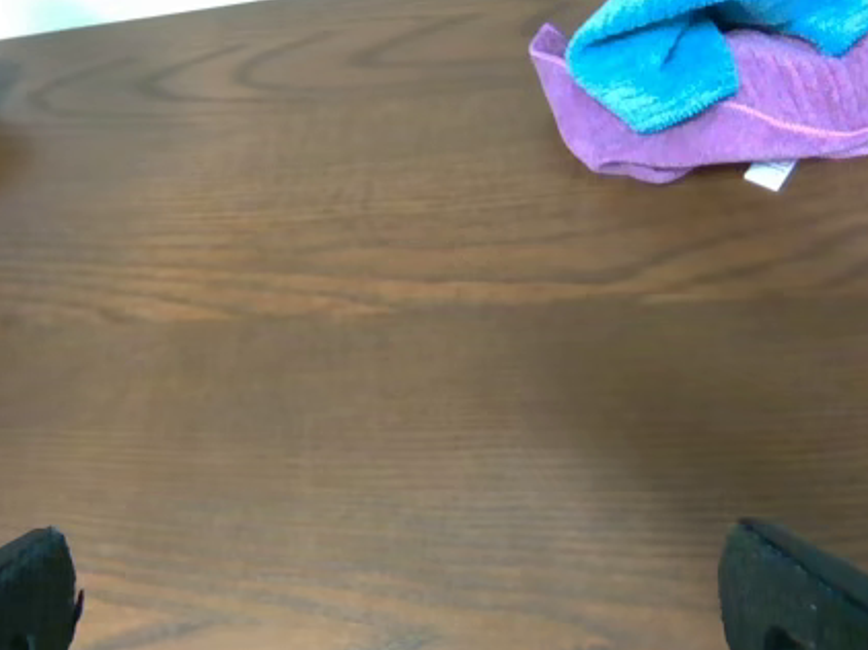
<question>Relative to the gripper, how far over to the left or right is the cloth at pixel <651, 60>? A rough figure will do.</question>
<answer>Right 15 cm</answer>
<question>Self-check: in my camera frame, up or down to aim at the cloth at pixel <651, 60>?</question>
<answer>Up</answer>
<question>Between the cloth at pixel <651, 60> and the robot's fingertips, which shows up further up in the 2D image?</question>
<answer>The cloth at pixel <651, 60></answer>
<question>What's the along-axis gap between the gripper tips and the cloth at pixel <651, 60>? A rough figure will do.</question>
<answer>33 cm</answer>
